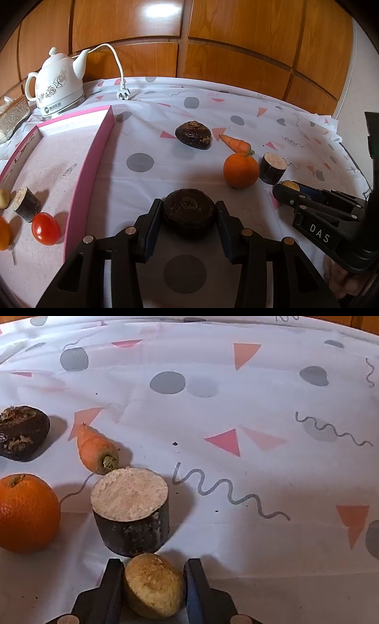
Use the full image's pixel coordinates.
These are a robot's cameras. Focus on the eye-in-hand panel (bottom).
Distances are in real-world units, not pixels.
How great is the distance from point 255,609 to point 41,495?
10.7 cm

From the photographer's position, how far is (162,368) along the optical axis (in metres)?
0.254

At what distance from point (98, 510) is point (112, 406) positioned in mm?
121

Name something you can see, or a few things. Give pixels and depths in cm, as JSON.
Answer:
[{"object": "cut stump", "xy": [131, 509], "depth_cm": 11.6}, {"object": "small tan potato", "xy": [155, 586], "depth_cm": 9.8}]

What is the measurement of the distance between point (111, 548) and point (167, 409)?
0.397ft

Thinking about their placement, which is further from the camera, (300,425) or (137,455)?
(300,425)

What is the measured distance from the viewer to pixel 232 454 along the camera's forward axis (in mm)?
181

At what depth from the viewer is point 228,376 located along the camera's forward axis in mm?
250

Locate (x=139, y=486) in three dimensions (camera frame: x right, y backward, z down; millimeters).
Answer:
(-22, -127, 7)

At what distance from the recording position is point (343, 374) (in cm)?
24.9

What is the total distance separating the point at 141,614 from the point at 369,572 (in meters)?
0.115

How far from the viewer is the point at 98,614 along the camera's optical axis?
7.6 cm

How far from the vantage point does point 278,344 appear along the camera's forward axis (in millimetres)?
246

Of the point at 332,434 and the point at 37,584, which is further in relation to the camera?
the point at 332,434

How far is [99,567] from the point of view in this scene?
0.400 feet

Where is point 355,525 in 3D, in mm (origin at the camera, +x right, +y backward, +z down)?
(96, -143, 29)

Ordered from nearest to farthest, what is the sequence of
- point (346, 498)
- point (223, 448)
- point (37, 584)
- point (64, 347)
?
1. point (37, 584)
2. point (346, 498)
3. point (223, 448)
4. point (64, 347)

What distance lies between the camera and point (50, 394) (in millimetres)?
229
